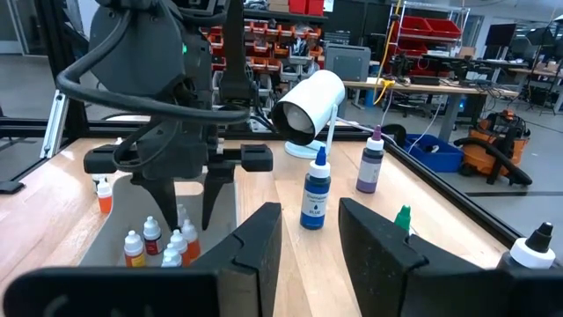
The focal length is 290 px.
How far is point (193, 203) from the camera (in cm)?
34.9
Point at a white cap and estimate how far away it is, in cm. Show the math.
Position in the image: (134, 243)
Endpoints: (133, 231), (133, 255)
Size in the image = 255 - 231 = 24 px
Real size ~ 2.5 cm
Depth = focal length * real size / size in the image = 290 * 2.5 / 24 = 30.2 cm
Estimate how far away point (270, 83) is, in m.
2.07
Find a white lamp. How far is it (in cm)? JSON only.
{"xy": [305, 108], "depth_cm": 51.6}
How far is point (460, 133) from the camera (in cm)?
315.1
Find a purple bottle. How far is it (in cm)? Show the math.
Position in the image: (372, 157)
Endpoints: (364, 192), (379, 125)
Size in the image = sqrt((379 - 364)**2 + (192 - 125)**2) = 69 px
Real size ~ 11.3 cm
Depth = focal length * real size / size in the image = 290 * 11.3 / 69 = 47.5 cm
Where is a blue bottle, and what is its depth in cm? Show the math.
Position in the image: (318, 179)
Endpoints: (304, 186), (328, 190)
Size in the image = sqrt((328 - 304)**2 + (190 - 186)**2) = 24 px
Real size ~ 3.1 cm
Depth = focal length * real size / size in the image = 290 * 3.1 / 24 = 37.5 cm
